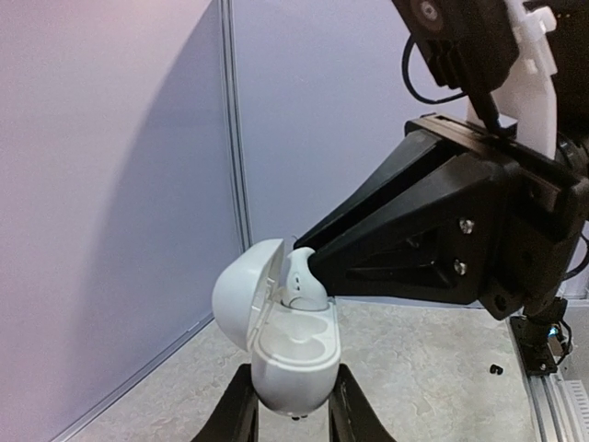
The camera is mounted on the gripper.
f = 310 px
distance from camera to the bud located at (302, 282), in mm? Roughly 107 millimetres.
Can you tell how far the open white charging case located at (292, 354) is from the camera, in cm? Roughly 7.3 centimetres.
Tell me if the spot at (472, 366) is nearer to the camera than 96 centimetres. Yes.
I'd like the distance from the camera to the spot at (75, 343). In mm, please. Roughly 428 millimetres.
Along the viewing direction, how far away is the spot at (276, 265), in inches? Roughly 4.3 inches.
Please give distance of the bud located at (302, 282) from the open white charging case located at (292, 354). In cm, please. Roughly 3.6 centimetres.
